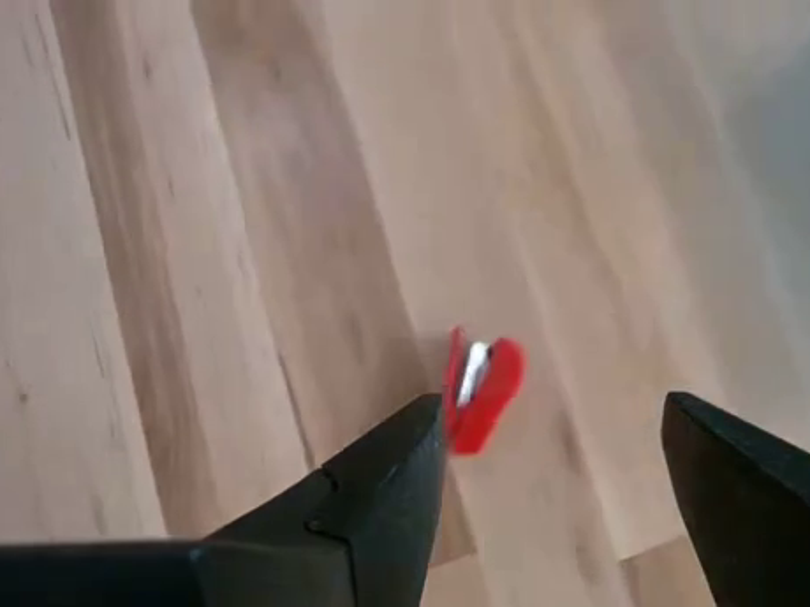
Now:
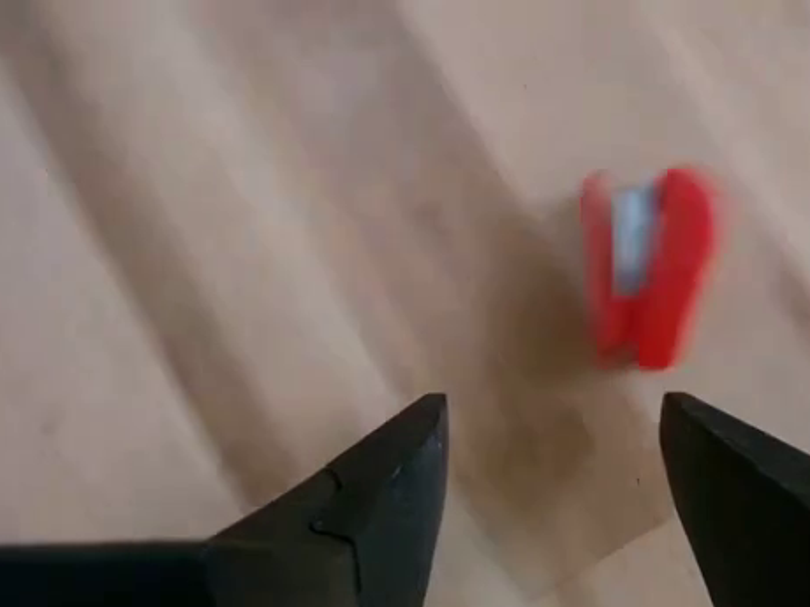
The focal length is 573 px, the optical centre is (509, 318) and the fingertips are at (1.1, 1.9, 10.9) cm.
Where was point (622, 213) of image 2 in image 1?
[471, 356]
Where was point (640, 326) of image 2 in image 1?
[463, 428]
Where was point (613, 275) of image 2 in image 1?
[460, 392]
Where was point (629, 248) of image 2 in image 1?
[469, 379]
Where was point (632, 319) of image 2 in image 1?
[460, 423]
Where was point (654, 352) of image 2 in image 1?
[469, 444]
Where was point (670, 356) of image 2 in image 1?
[479, 447]
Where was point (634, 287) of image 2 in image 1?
[467, 403]
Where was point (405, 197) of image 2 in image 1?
[339, 305]
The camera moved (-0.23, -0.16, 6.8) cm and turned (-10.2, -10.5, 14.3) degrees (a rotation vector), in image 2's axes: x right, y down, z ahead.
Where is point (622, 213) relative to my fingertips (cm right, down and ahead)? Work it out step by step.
Same point in image 1: (471, 356)
Lens distortion: small
Without the rotation = (471, 356) rotated by (10.2, 10.5, -14.3) degrees = (573, 249)
Disparity in x = 573 - 622 = -49 px
Pixels from centre = 573 - 509 = 64 px
Depth = (focal length * move right - pixels from centre * move ahead) / disparity = (573 * (-0.23) - 64 * 6.8) / (-49) = (-131.79 - 435.2) / (-49) = -566.99 / (-49) = 11.6 cm
Right of the camera = (x - centre x) * depth / focal length = (622 - 509) * 11.6 / 573 = 2.3 cm
Down from the camera = (y - centre y) * depth / focal length = (213 - 318) * 11.6 / 573 = -2.1 cm
Offset = (right, down, depth) - fingertips = (2.3, -2.1, 11.6) - (1.1, 1.9, 10.9) = (1.2, -4.0, 0.7) cm
Between the fingers? no
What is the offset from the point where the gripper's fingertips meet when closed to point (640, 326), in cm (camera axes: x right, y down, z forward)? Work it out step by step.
Same point in image 1: (463, 428)
Lens distortion: small
Without the rotation = (463, 428) rotated by (10.2, 10.5, -14.3) degrees = (583, 321)
Disparity in x = 583 - 640 = -57 px
Pixels from centre = 583 - 509 = 74 px
Depth = (focal length * move right - pixels from centre * move ahead) / disparity = (573 * (-0.23) - 74 * 6.8) / (-57) = (-131.79 - 503.2) / (-57) = -634.99 / (-57) = 11.1 cm
Right of the camera = (x - centre x) * depth / focal length = (640 - 509) * 11.1 / 573 = 2.5 cm
Down from the camera = (y - centre y) * depth / focal length = (326 - 318) * 11.1 / 573 = 0.2 cm
Offset = (right, down, depth) - fingertips = (2.5, 0.2, 11.1) - (1.1, 1.9, 10.9) = (1.4, -1.7, 0.2) cm
Between the fingers? maybe
